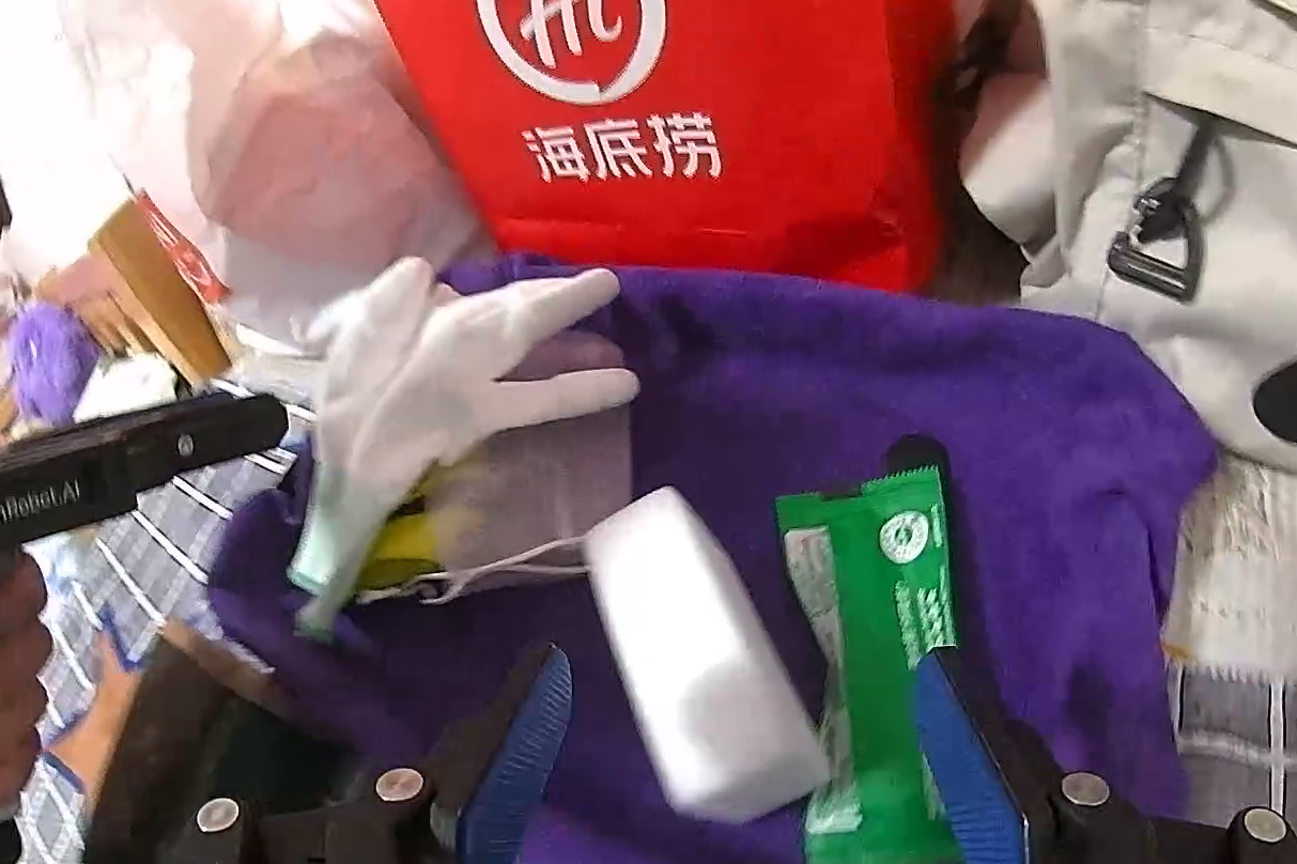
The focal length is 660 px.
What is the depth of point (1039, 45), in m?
0.179
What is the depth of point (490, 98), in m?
0.233
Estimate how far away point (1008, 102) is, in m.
0.203
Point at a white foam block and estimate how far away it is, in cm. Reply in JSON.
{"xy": [726, 727], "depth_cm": 13.3}
